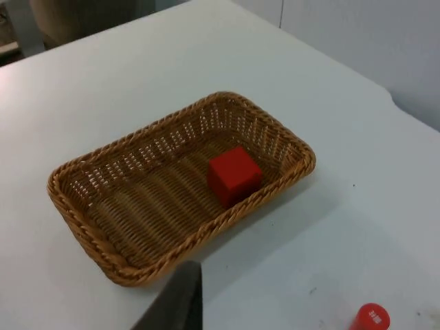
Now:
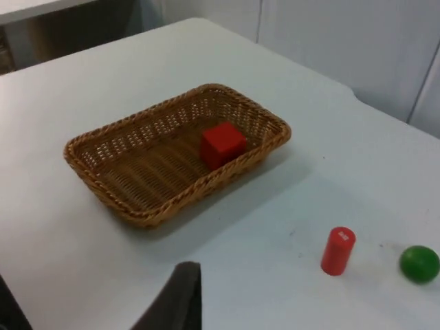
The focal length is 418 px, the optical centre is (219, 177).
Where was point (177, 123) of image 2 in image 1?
[183, 140]
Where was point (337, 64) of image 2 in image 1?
[375, 62]
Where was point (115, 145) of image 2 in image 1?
[109, 170]
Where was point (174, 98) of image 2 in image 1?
[180, 112]
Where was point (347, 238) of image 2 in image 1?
[380, 320]
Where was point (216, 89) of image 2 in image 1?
[229, 99]
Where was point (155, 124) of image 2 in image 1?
[157, 143]
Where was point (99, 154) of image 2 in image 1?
[91, 181]
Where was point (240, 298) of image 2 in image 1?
out of view
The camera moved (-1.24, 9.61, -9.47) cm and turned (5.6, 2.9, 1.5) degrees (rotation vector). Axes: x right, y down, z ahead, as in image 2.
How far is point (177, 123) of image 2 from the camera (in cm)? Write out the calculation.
Match in image 1: (183, 140)
Lens distortion: small
Without the rotation = (183, 140) rotated by (-5.6, -2.9, -1.5) degrees = (161, 182)
Shift in y = 182 − 123 = 59 px
Pixels from centre = 182 − 177 = 5 px
Depth = (focal length × move down − pixels from centre × move ahead) ÷ shift = (418 × 9.61 − 5 × (-9.47)) ÷ 59 = (4016.98 − (-47.35)) ÷ 59 = 4064.33 ÷ 59 = 68.9 cm
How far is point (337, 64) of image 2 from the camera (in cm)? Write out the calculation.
Match in image 1: (375, 62)
Lens distortion: small
Without the rotation = (375, 62) rotated by (-5.6, -2.9, -1.5) degrees = (346, 103)
Shift in y = 103 − 64 = 39 px
Pixels from centre = 103 − 177 = -74 px
Depth = (focal length × move down − pixels from centre × move ahead) ÷ shift = (418 × 9.61 − (-74) × (-9.47)) ÷ 39 = (4016.98 − 700.78) ÷ 39 = 3316.2 ÷ 39 = 85.0 cm
